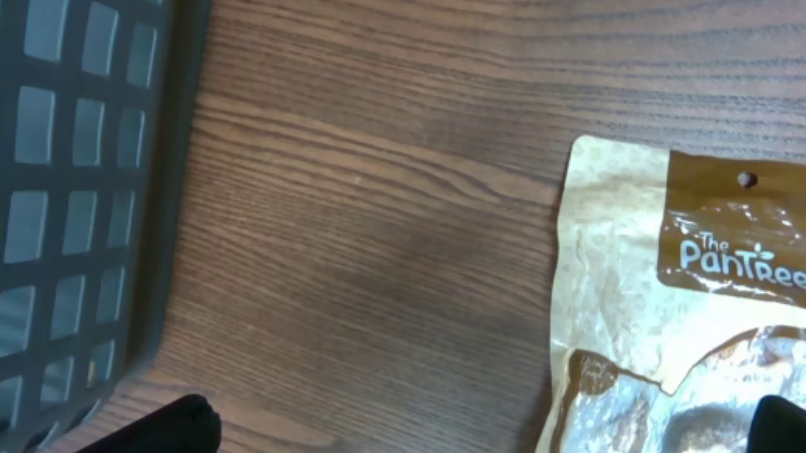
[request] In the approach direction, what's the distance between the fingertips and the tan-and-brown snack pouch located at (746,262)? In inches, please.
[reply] around 4.5 inches
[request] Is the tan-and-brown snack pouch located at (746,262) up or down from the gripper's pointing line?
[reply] down
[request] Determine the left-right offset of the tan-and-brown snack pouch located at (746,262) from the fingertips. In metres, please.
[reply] right by 0.114 metres
